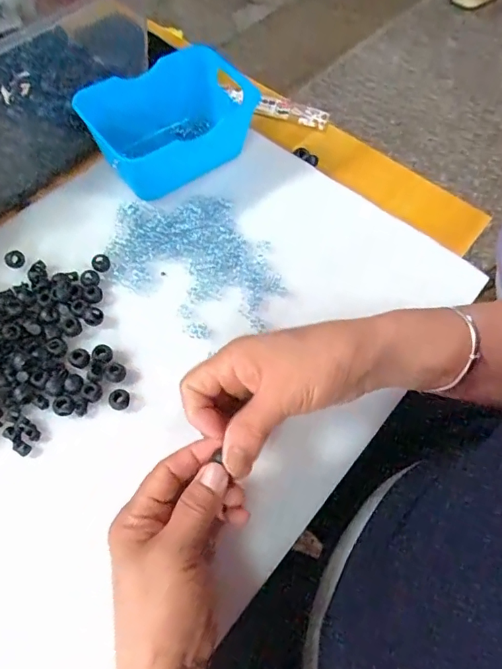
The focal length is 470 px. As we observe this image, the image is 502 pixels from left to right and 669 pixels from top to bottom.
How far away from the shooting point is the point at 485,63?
4.302 ft

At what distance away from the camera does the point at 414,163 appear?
4.007ft

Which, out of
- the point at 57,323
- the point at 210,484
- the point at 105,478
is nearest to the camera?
the point at 210,484

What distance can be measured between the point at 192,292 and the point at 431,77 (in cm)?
123.3

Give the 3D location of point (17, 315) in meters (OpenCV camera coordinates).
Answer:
(-0.189, -0.016, 0.377)

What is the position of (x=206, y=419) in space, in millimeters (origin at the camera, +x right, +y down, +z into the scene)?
(-27, 52, 286)

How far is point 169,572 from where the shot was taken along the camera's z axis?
248 mm

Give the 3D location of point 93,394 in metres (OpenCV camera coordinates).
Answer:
(-0.120, 0.046, 0.355)

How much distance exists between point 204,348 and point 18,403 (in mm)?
146

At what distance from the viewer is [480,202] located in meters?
1.14

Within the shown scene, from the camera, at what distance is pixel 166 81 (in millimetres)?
456

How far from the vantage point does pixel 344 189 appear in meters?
0.47

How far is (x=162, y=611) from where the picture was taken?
0.24m

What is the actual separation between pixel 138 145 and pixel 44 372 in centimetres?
24.8

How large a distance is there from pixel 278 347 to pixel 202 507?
0.10m

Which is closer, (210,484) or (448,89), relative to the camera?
(210,484)

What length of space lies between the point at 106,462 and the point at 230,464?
0.12 metres

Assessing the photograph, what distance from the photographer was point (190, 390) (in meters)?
0.29

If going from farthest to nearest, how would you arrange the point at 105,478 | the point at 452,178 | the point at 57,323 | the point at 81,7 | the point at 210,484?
the point at 452,178 → the point at 81,7 → the point at 57,323 → the point at 105,478 → the point at 210,484

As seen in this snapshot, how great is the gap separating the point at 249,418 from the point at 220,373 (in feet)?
0.11

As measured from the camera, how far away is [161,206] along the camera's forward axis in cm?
44.7

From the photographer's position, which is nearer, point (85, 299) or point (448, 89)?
point (85, 299)

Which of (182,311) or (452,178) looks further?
(452,178)
